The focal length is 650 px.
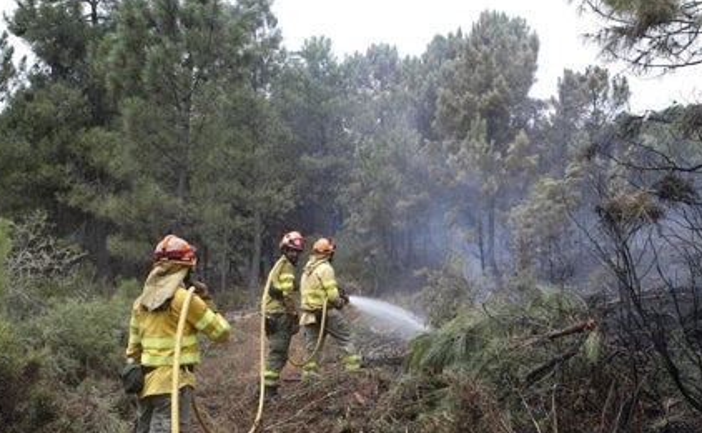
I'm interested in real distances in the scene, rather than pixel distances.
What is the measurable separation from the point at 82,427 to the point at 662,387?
16.1 ft

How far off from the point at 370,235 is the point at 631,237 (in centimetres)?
2399

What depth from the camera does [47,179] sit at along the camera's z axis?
1909cm

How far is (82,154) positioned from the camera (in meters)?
19.7

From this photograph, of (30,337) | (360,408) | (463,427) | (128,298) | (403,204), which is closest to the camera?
(463,427)

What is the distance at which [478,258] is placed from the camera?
83.2 ft

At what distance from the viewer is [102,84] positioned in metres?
20.3

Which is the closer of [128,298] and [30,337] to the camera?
[30,337]

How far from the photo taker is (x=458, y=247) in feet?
86.7

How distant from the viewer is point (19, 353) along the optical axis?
6071 mm

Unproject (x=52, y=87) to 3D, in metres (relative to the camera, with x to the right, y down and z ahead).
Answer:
(-8.51, -3.67, 19.76)

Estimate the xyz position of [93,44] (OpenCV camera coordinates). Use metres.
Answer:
(-7.61, -5.12, 20.50)

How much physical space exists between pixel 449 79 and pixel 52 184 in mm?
14280

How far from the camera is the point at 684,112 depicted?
7.10 metres

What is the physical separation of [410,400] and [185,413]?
6.78ft

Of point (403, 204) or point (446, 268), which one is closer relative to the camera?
point (446, 268)

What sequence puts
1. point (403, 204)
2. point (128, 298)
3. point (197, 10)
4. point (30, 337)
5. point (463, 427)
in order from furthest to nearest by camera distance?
point (403, 204)
point (197, 10)
point (128, 298)
point (30, 337)
point (463, 427)

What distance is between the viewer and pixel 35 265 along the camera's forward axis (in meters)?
11.1

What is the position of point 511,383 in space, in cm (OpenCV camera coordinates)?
(125, 130, 488)

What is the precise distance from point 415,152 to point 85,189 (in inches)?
471

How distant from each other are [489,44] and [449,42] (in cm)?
436

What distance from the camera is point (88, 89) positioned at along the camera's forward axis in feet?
68.2

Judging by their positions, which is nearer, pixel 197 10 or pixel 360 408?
pixel 360 408
